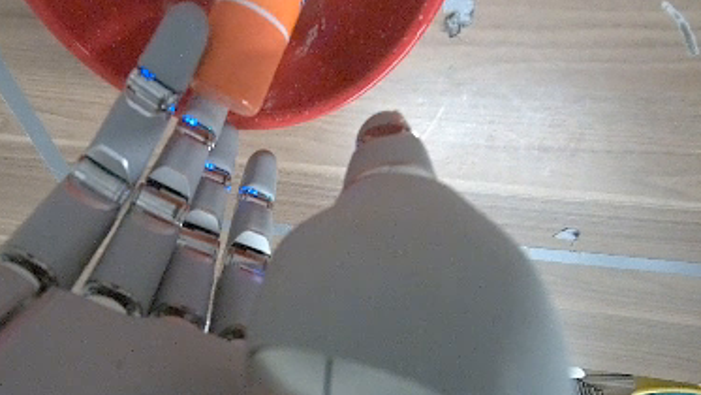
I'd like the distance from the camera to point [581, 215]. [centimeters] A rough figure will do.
35 centimeters
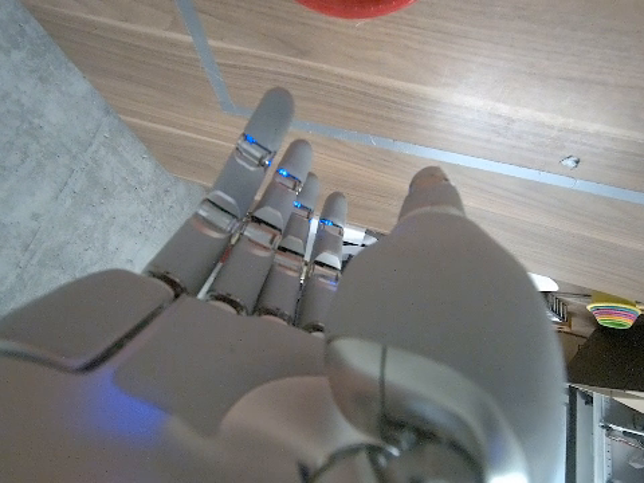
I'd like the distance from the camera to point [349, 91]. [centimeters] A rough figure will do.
32 centimeters
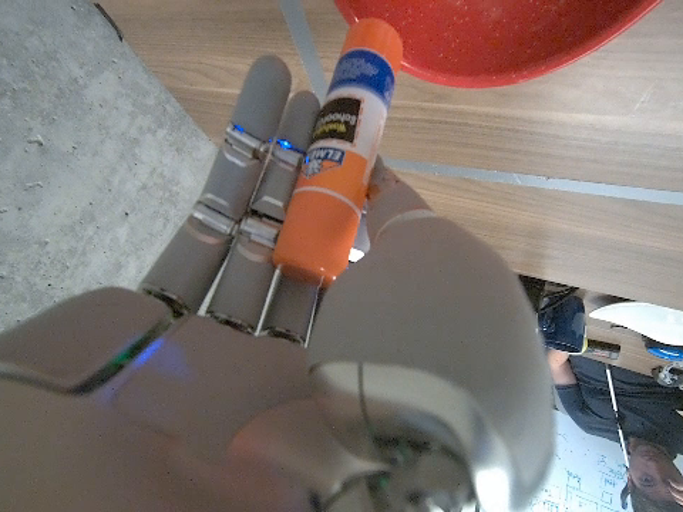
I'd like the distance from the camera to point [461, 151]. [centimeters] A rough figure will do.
33 centimeters
